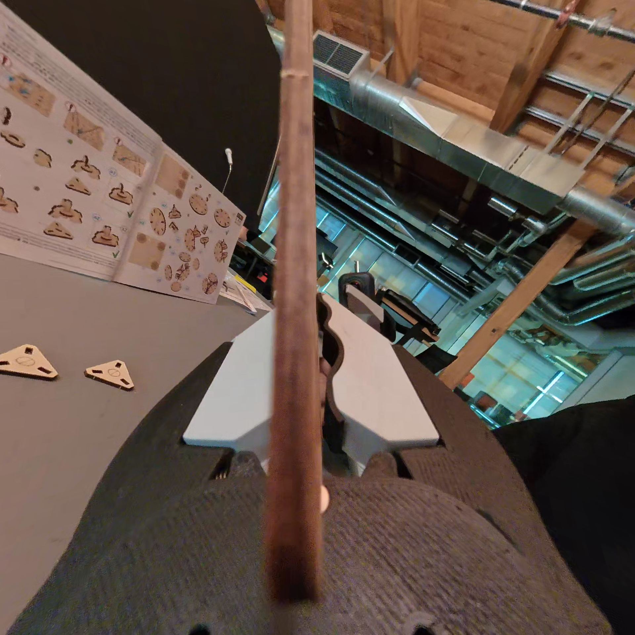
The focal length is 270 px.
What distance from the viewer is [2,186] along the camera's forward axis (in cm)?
20.9

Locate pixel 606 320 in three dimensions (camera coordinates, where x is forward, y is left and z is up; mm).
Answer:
(3364, -3648, -40)

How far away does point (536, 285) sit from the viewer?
2.592 m

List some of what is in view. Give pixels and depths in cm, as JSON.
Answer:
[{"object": "open instruction booklet", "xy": [120, 193], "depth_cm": 28.1}, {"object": "grey table", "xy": [103, 310], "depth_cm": 24.6}]

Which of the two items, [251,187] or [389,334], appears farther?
[251,187]

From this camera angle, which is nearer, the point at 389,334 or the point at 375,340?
the point at 375,340

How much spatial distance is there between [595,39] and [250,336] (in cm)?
340.3

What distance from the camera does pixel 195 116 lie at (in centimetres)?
34.8

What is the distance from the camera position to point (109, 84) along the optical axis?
257mm

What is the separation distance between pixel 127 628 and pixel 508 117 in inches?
140.36

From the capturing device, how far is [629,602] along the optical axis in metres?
0.184

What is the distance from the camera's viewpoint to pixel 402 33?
2.538 m

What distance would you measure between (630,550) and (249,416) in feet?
1.070

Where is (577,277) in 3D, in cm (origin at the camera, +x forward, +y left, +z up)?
(262.7, -256.2, 39.6)

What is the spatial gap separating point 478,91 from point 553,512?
3.885m

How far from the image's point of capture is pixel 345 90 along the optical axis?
278.0 cm

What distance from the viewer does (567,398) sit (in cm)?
329.1

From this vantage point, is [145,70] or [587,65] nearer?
[145,70]
